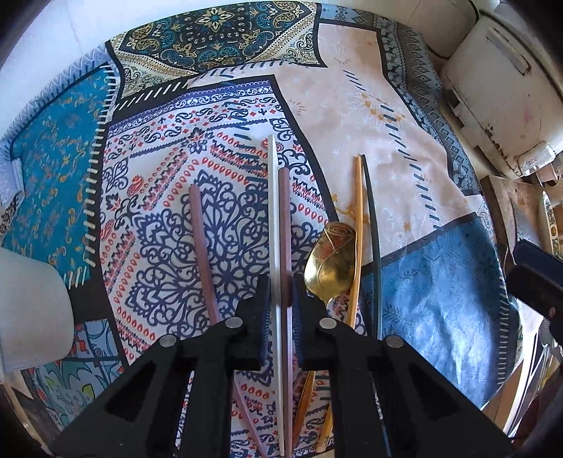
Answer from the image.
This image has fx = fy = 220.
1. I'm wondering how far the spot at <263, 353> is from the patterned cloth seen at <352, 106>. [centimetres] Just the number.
21.4
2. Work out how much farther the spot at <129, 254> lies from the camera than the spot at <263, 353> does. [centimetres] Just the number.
5.1
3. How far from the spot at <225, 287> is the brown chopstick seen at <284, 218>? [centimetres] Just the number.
5.6
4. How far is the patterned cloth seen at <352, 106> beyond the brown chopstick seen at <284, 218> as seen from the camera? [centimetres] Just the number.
4.6
